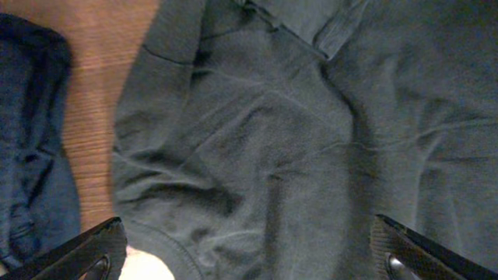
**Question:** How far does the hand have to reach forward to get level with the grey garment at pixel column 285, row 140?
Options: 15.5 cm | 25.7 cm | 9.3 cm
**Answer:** 9.3 cm

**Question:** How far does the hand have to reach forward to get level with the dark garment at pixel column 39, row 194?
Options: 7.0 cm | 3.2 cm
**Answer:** 7.0 cm

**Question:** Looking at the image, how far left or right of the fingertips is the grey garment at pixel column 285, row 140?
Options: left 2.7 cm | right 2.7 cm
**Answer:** right 2.7 cm

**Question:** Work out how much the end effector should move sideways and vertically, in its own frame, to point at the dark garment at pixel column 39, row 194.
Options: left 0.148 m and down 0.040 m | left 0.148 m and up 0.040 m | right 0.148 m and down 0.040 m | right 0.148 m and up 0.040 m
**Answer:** left 0.148 m and down 0.040 m

